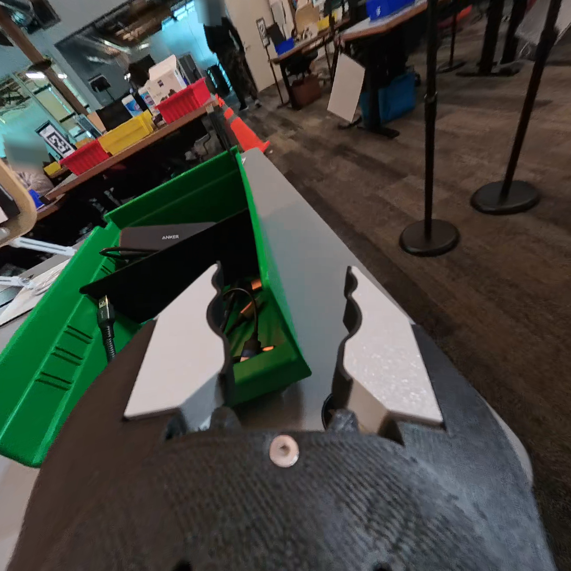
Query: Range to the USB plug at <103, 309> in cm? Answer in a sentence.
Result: It's roughly 24.9 cm from the lens.
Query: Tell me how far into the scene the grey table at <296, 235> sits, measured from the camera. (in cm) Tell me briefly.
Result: 31.5 cm from the camera.
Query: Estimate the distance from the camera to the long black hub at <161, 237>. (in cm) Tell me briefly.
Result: About 30.1 cm from the camera.
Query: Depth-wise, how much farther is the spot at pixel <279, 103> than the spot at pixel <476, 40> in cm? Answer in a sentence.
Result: The spot at pixel <279, 103> sits 185.3 cm further back.
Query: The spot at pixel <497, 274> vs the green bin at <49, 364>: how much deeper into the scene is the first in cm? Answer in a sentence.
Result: Depth difference is 72.8 cm.
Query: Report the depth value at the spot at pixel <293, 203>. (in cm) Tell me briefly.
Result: Close to 37.2 cm.
